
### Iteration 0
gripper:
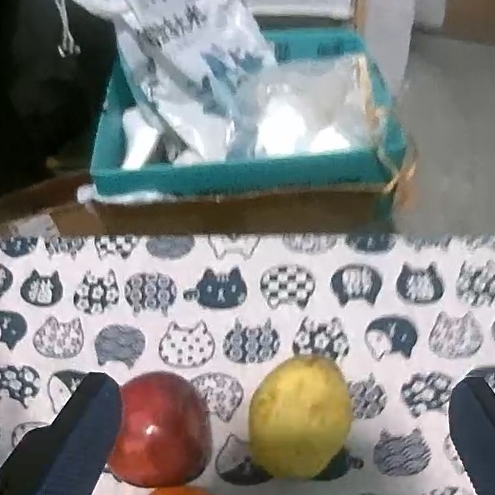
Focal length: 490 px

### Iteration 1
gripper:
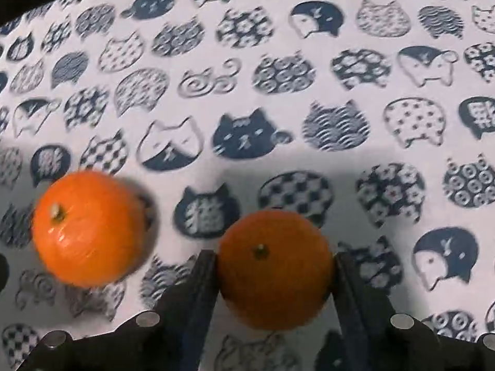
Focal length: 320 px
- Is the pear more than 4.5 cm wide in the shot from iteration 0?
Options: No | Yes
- Yes
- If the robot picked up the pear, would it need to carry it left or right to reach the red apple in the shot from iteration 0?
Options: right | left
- left
